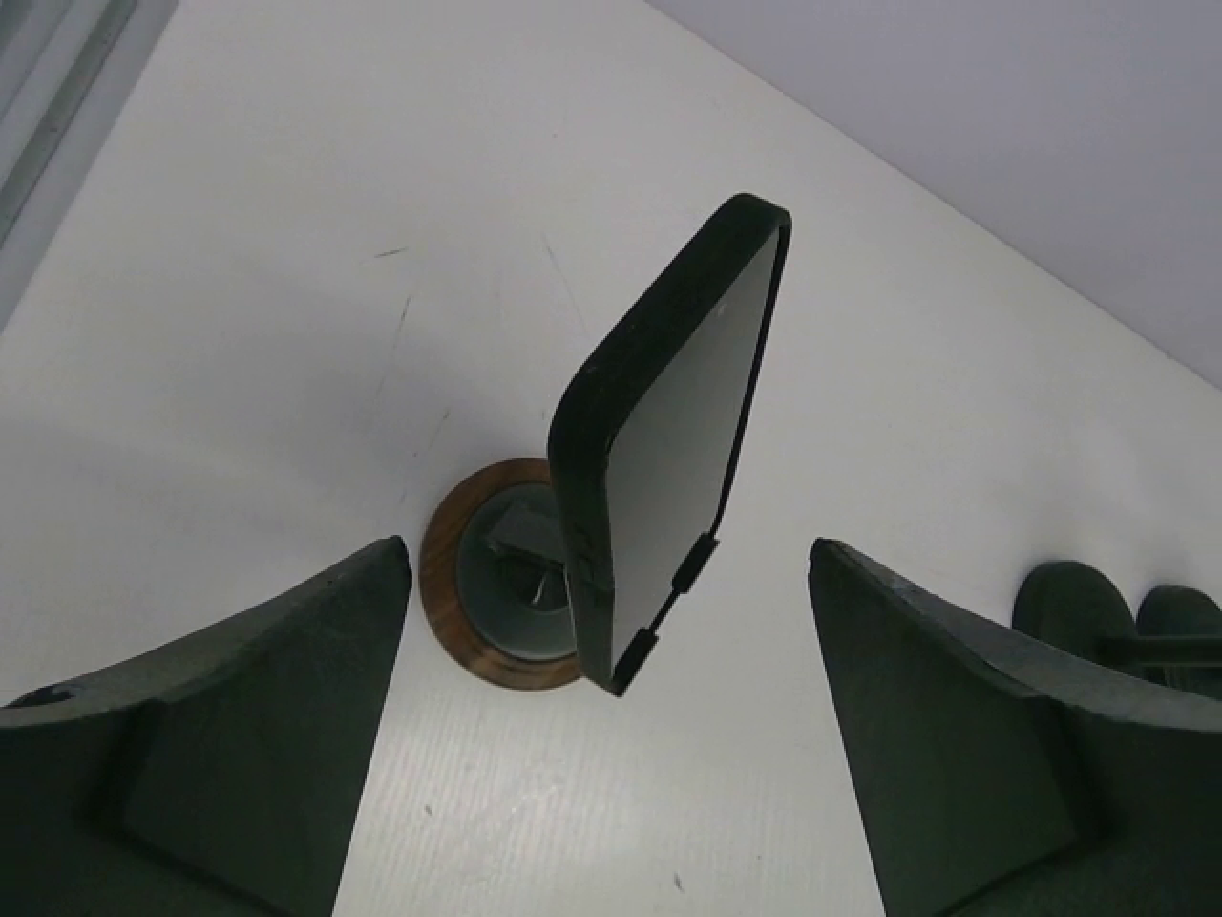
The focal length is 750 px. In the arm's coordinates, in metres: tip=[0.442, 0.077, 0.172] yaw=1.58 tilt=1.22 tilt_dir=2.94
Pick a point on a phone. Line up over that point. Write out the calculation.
Phone: pixel (669, 430)
Where the gripper would land: (603, 558)
Offset right in the picture ≈ 0.007 m
Offset up in the picture ≈ 0.024 m
Picture right, in the arm's axes = (cos(yaw), sin(yaw)) = (cos(1.58), sin(1.58)) = (-0.009, 1.000)
Picture up, in the arm's axes = (-sin(yaw), cos(yaw)) = (-1.000, -0.009)
Move = offset right * picture right + offset up * picture up = 0.007 * (-0.009, 1.000) + 0.024 * (-1.000, -0.009) = (-0.024, 0.007) m
Goal = tip + move = (0.442, 0.077) + (-0.024, 0.007) = (0.418, 0.084) m
Distance to move = sqrt((-0.024)^2 + 0.007^2) = 0.025 m
Already lined up (within 0.02 m)? 0.025 >= 0.02, so no
